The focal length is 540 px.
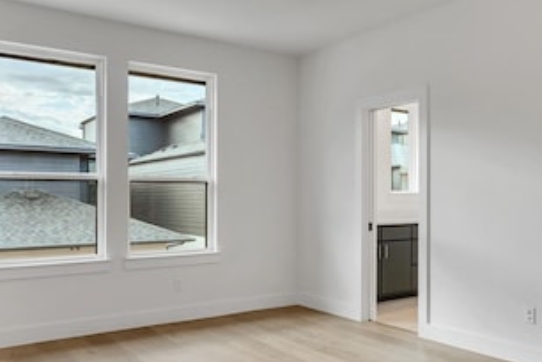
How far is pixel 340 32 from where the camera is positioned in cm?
512

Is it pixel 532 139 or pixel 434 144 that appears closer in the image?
pixel 532 139

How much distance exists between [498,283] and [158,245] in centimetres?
310

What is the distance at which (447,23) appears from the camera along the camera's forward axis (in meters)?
4.28

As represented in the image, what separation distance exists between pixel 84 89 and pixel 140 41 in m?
0.68

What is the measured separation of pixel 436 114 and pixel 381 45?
0.95 meters

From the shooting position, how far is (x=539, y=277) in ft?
11.7

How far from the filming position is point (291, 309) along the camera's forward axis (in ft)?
18.5

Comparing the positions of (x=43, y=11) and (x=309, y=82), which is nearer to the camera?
(x=43, y=11)

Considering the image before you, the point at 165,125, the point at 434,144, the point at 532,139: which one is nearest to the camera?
the point at 532,139

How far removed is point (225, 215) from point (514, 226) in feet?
9.32

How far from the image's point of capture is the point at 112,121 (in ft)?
16.1

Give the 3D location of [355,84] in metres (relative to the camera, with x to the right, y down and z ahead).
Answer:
(0.83, -0.93, 5.21)

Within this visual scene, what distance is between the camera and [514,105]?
3791 mm

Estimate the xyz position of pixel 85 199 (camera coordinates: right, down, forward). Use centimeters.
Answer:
(-162, 17, 487)

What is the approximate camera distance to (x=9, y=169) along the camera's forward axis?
4.55 meters

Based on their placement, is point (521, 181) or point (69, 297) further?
point (69, 297)

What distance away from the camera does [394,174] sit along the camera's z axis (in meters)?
6.44

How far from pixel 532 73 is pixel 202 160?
10.4ft

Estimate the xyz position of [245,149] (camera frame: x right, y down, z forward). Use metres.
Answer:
(-0.26, -0.32, 5.68)

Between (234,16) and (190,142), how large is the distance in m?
1.38

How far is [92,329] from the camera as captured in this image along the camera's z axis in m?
4.75

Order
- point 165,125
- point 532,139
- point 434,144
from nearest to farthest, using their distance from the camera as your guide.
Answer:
point 532,139 < point 434,144 < point 165,125
